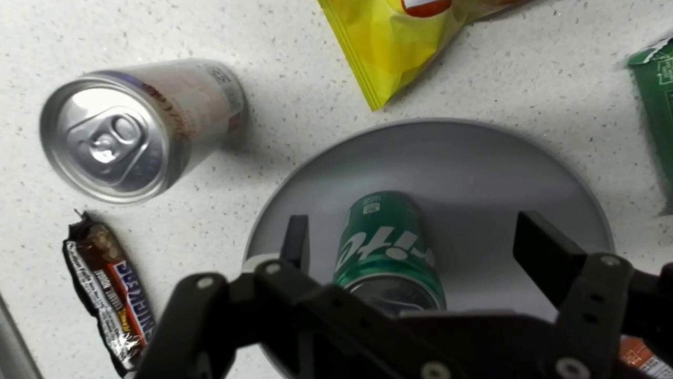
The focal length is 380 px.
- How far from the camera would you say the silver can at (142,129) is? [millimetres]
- 153 mm
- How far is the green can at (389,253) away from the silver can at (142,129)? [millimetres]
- 119 mm
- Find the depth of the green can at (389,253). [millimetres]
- 182 mm
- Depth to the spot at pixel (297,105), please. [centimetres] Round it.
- 25 cm
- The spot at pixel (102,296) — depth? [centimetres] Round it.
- 28 cm
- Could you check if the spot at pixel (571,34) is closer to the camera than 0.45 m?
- Yes
